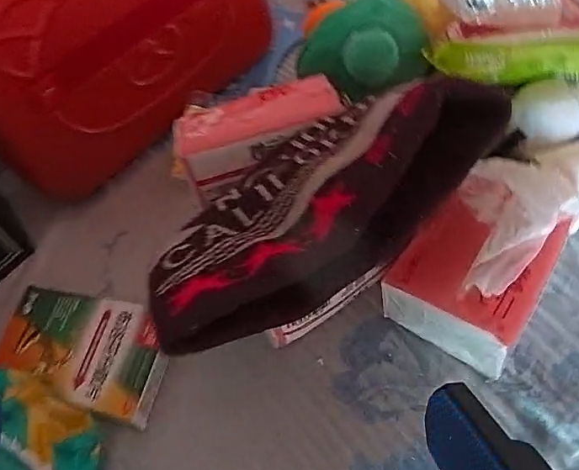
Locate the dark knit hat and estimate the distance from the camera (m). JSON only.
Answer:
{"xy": [294, 205], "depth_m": 0.266}

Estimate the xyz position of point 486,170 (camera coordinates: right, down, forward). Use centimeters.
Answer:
(12.9, -4.1, 31.8)

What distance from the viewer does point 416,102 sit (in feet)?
0.797

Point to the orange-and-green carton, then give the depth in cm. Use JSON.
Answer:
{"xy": [88, 352], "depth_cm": 33.9}

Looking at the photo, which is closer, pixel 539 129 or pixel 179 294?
pixel 179 294

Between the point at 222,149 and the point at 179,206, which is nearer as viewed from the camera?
the point at 222,149

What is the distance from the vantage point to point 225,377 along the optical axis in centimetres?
33.1

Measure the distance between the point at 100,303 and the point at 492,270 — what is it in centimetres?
27.2

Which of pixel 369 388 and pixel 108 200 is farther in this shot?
pixel 108 200

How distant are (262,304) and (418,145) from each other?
10.6 centimetres

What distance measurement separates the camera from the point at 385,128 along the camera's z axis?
25.3cm

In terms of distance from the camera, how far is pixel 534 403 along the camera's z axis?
27.7 centimetres

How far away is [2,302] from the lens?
0.406 m

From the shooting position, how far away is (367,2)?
1.148ft

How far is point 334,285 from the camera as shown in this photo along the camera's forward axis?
0.245 m

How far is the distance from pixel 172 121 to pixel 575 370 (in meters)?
0.389

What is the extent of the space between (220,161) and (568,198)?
232 mm

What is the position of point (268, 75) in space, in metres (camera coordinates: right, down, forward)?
(-0.018, -0.160, 0.501)

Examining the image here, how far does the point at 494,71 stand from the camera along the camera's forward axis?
0.338 m
